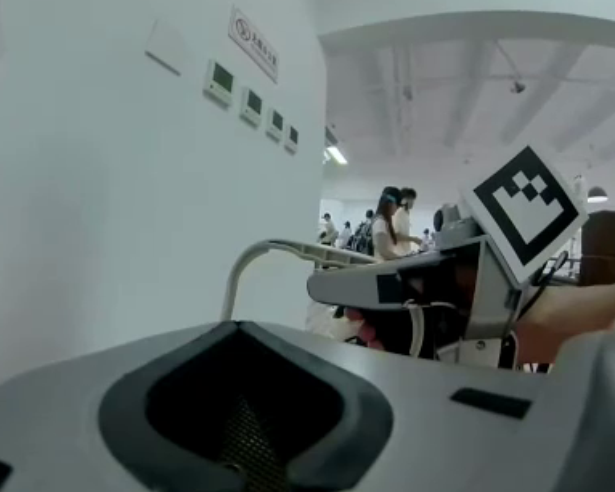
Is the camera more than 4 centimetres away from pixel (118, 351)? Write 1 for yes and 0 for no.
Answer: 1
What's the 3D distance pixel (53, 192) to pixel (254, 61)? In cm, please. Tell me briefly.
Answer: Pixel (53, 192) and pixel (254, 61) are 62.0 centimetres apart.
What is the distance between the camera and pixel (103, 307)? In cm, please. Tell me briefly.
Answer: The depth of pixel (103, 307) is 29.4 centimetres.
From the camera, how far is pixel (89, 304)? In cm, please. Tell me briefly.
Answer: Pixel (89, 304) has a depth from the camera of 27.0 centimetres.
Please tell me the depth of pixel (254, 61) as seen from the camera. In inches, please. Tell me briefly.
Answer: In camera coordinates, pixel (254, 61) has a depth of 22.0 inches.
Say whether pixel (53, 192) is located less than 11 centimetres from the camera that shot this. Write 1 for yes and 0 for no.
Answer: 0
